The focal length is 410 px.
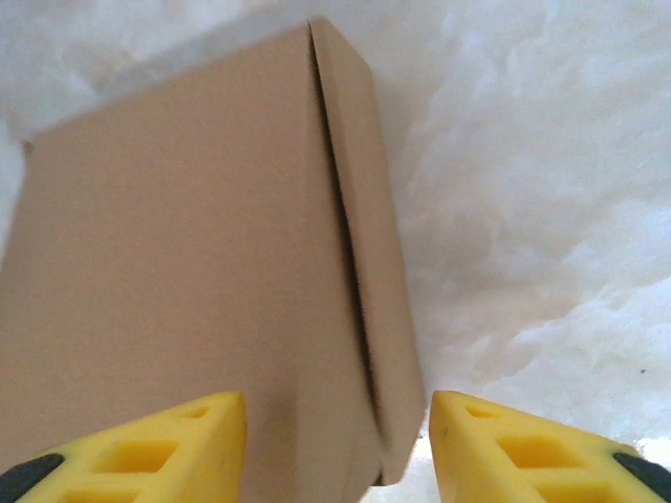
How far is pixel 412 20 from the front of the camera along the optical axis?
6.43 inches

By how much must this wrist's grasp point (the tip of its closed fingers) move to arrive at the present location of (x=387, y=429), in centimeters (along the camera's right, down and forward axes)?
(1.6, 1.9, 3.6)

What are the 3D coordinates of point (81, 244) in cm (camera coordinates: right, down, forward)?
(-9.0, -0.4, 14.5)

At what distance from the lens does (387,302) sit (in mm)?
144

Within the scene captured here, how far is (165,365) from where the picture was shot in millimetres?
119

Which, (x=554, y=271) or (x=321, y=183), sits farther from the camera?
(x=554, y=271)

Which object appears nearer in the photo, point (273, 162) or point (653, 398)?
point (273, 162)

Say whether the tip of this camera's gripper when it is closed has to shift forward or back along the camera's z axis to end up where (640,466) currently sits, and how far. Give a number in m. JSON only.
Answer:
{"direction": "back", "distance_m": 0.033}

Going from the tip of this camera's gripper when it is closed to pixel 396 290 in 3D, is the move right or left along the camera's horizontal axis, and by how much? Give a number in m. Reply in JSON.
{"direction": "right", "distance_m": 0.023}

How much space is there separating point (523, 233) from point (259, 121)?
0.105 meters

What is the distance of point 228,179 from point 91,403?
0.083m

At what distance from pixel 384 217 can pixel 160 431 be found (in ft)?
0.348

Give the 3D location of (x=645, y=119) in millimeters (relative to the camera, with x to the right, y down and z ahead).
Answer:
(105, -46, 138)

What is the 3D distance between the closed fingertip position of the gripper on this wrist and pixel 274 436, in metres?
0.019

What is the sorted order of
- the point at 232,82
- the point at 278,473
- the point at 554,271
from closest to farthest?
the point at 278,473 < the point at 232,82 < the point at 554,271

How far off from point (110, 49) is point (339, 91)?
0.571ft

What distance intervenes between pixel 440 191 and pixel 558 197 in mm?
43

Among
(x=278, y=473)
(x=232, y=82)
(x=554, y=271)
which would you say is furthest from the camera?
(x=554, y=271)

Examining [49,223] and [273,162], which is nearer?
[273,162]

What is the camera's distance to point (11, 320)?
155mm

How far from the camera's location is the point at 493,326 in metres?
0.165

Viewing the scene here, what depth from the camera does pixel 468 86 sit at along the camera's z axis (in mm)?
159

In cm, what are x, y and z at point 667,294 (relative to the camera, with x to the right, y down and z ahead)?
(11.5, 1.4, 14.1)

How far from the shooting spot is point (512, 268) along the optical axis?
160mm

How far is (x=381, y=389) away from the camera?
0.415 feet

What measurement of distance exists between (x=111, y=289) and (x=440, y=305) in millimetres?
124

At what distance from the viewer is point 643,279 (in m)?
0.144
